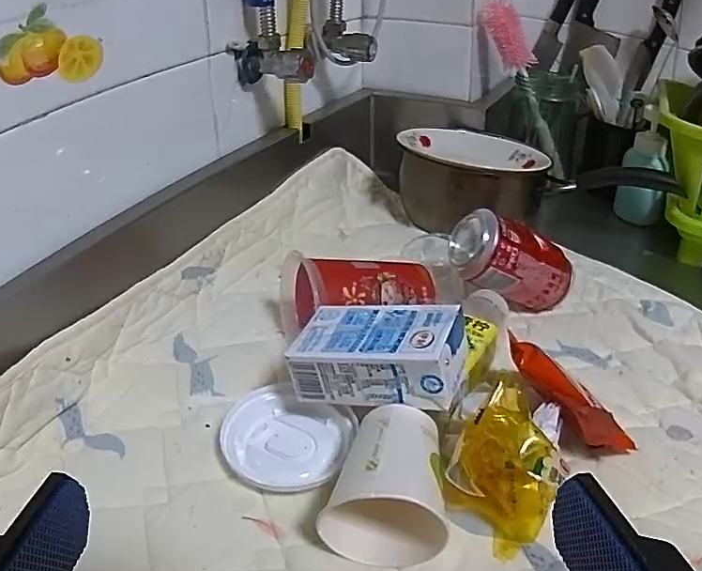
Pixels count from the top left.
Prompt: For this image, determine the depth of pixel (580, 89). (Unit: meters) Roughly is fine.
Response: 0.76 meters

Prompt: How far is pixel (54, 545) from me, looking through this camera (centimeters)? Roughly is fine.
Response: 9 centimeters

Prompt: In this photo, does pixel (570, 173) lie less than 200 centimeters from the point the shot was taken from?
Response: Yes

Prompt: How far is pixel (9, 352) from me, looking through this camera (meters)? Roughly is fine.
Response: 0.37 meters

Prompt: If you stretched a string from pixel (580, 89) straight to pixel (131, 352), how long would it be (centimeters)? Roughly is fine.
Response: 69 centimeters

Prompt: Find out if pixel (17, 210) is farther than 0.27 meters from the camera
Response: Yes

